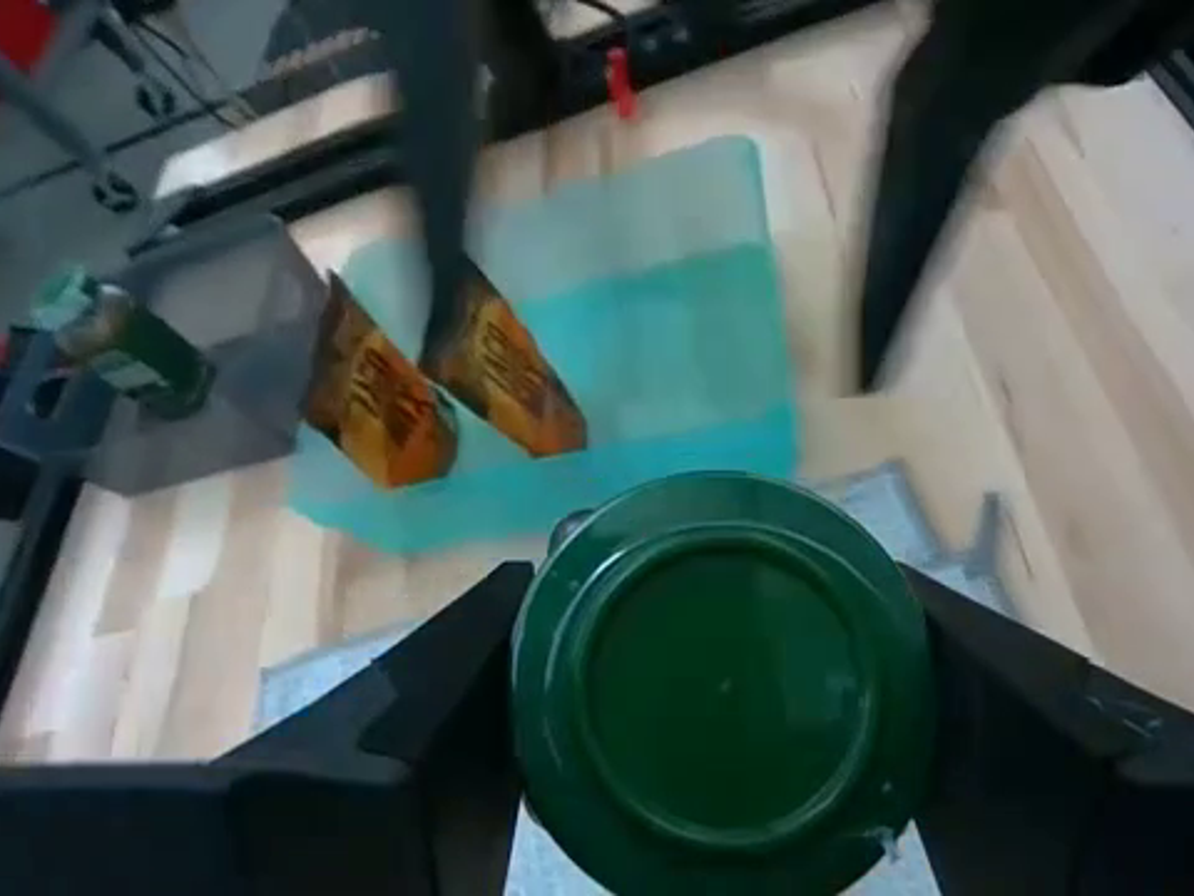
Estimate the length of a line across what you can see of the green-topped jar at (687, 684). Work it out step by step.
Real span ≈ 4.3 cm
Edges: (513, 684), (931, 684)
Span in pixels = 931 − 513 = 418 px
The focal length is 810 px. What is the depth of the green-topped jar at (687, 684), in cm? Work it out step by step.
Depth = focal length × real span ÷ span in pixels = 810 × 4.3 ÷ 418 = 8.3 cm
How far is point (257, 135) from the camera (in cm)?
75.4
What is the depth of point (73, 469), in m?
0.514
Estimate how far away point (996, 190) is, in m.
0.434
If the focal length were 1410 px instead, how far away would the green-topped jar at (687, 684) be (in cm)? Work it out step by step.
Depth = focal length × real span ÷ span in pixels = 1410 × 4.3 ÷ 418 = 14.5 cm
